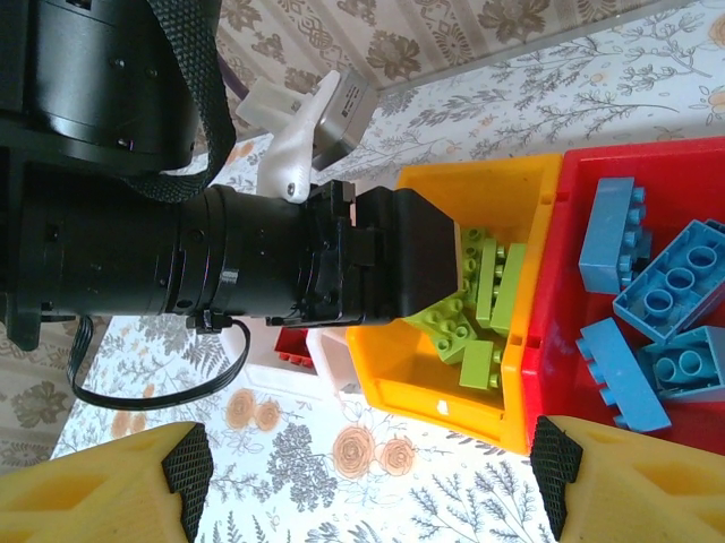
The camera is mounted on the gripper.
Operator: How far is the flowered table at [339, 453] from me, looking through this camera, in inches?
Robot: 14.2 in
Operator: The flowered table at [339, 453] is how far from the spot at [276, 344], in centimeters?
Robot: 11.1 cm
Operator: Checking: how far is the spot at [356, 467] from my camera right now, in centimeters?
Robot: 34.7 cm
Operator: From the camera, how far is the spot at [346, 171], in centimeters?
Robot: 51.0 cm
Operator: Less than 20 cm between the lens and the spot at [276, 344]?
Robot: no
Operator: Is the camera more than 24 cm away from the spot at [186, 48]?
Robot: no
